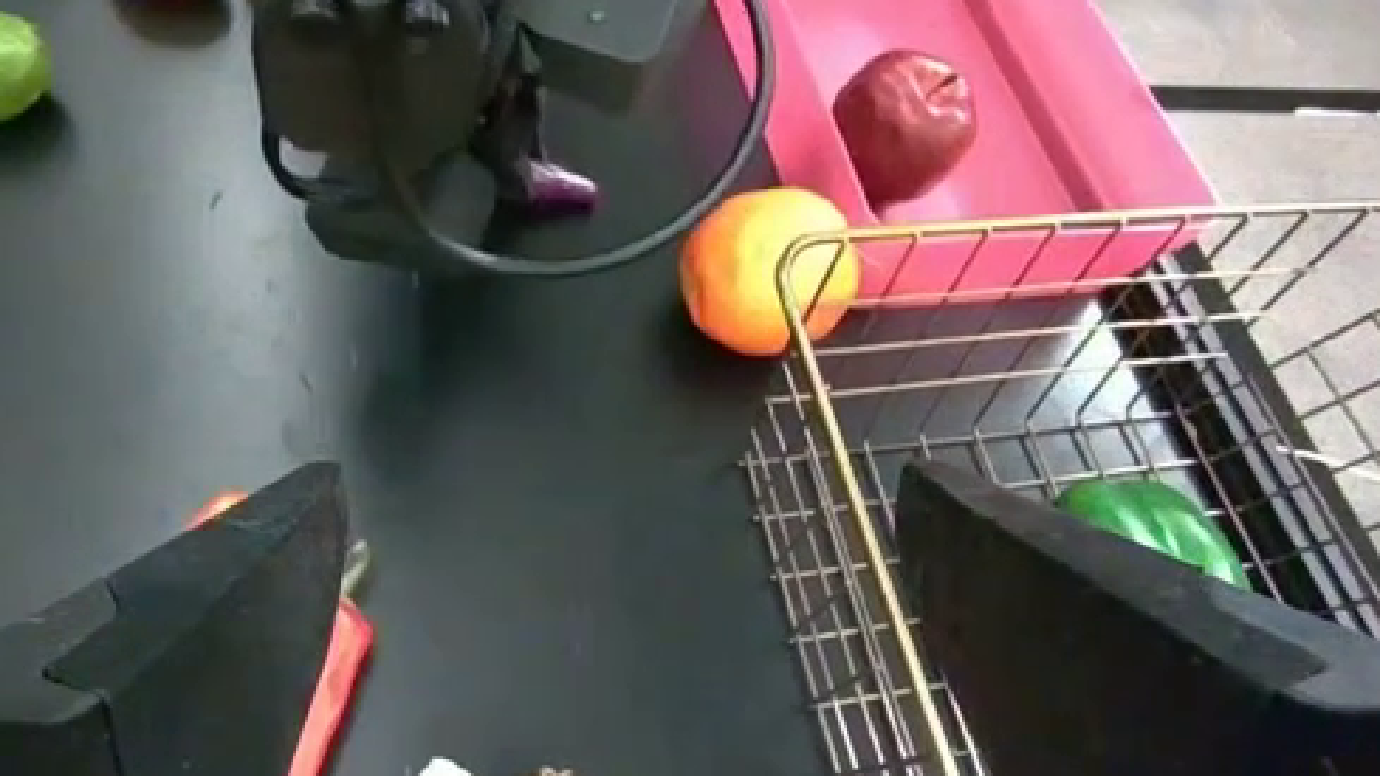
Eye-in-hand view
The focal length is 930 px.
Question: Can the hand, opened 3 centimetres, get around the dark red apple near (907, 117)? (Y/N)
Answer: N

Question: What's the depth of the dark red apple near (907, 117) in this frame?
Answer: Measured from the camera, the dark red apple near (907, 117) is 41.7 centimetres away.

